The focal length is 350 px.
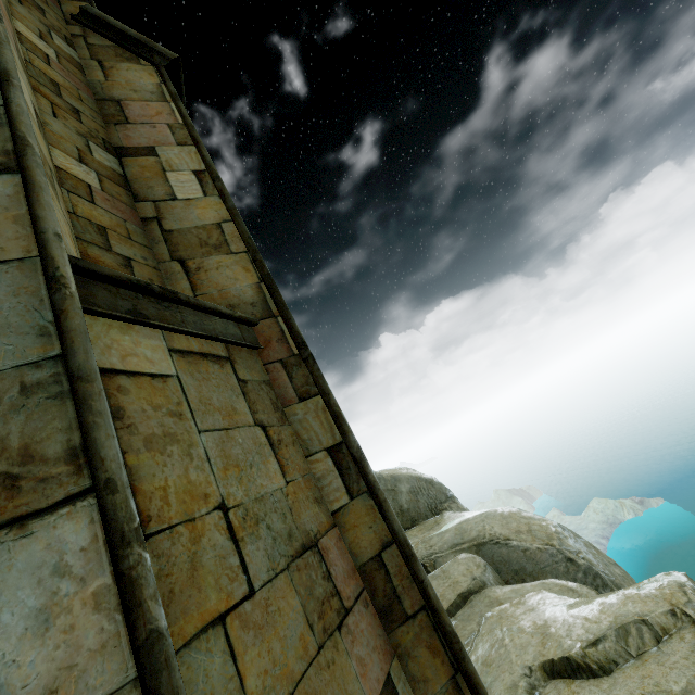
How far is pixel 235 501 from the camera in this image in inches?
73.4

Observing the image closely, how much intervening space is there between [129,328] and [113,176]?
2.33 m

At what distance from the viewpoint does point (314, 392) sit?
9.71 ft

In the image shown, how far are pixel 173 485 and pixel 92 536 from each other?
1.61 feet

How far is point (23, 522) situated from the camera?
1097mm

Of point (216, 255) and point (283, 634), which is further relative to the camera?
point (216, 255)

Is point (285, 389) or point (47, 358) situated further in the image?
point (285, 389)

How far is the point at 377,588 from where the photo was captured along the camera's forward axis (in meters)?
2.38

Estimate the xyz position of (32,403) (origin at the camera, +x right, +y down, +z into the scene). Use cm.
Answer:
(-114, 20, 126)

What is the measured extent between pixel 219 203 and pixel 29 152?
205cm

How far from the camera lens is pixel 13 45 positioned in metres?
2.76

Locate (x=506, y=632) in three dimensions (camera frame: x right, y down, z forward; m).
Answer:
(1.48, 2.65, 3.23)

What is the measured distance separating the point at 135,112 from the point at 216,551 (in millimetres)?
4798

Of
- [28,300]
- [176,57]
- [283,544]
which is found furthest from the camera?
[176,57]

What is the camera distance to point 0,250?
151 centimetres

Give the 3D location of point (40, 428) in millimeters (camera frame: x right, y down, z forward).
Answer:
(-1087, 287, 1231)

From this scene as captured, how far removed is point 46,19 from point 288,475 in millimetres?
5944

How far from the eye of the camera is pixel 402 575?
8.08ft

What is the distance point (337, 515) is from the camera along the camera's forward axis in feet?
8.32

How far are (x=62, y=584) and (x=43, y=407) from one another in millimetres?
594

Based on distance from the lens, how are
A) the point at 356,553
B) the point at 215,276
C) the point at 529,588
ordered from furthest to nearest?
the point at 529,588 → the point at 215,276 → the point at 356,553

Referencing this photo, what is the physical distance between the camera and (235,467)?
2.01 metres

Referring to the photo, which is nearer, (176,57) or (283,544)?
(283,544)
